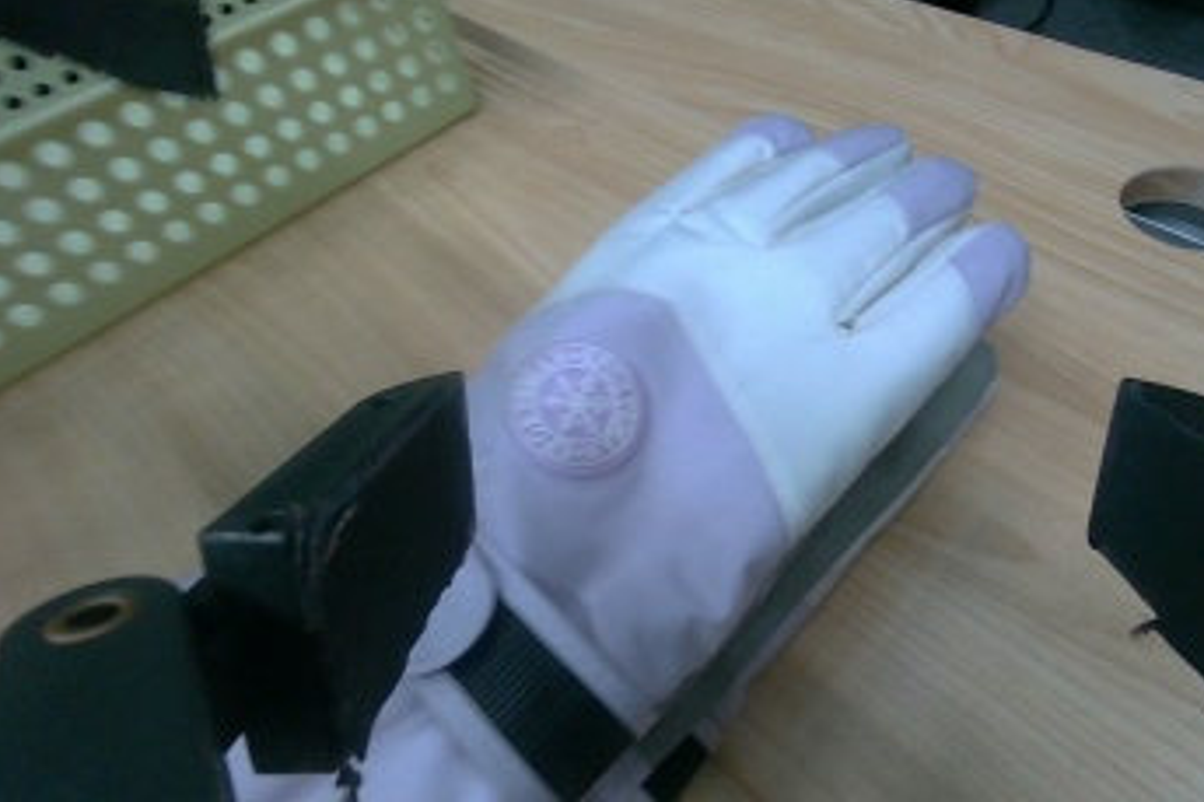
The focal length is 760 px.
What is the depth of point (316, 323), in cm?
29.8
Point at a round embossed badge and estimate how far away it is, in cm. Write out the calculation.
Location: (575, 390)
Opposite edges: (512, 409), (642, 409)
Span in the image = 642 - 512 = 130 px
Actual span: about 2.7 cm
Distance from the camera = focal length * actual span / span in the image = 760 * 2.7 / 130 = 15.8 cm
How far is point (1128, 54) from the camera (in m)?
1.414
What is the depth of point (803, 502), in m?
0.150
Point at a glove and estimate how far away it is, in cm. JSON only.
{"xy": [694, 393], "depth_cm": 16.5}
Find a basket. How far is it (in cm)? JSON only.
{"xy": [127, 180], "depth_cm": 28.6}
